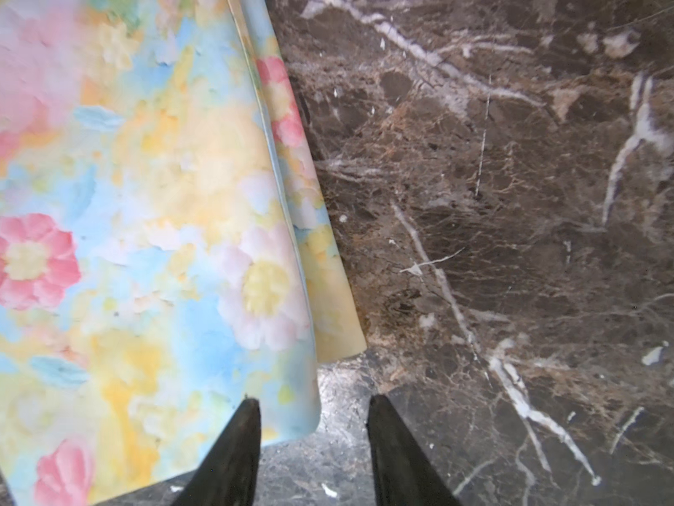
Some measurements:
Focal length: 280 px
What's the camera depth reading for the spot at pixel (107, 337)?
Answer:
13.2 centimetres
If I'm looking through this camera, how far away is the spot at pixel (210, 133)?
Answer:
12.1 centimetres
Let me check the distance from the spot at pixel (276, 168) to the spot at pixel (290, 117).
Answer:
3.3 centimetres
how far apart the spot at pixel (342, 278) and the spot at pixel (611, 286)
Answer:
13.8 centimetres
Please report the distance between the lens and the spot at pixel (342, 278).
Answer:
14.6 centimetres
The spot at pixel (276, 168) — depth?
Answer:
11.9 centimetres
